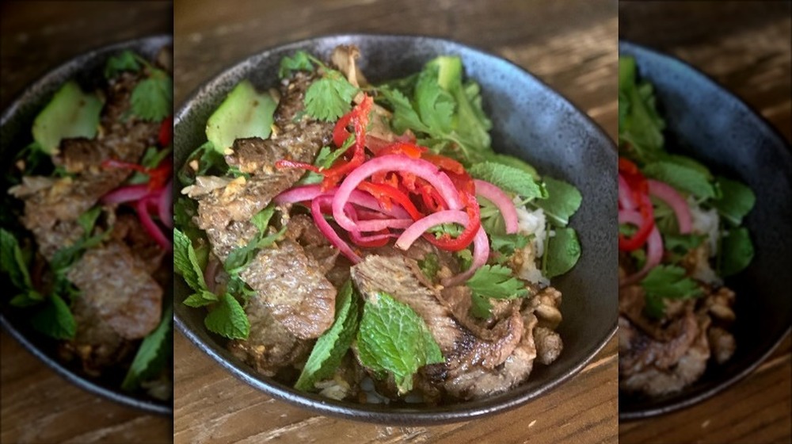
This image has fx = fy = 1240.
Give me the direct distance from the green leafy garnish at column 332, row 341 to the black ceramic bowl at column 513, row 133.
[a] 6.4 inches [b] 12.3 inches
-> [a]
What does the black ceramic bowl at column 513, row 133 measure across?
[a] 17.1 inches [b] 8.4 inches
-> [b]
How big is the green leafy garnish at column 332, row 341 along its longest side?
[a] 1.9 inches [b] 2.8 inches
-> [a]
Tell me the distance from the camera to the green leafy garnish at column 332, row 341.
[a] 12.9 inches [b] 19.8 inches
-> [b]
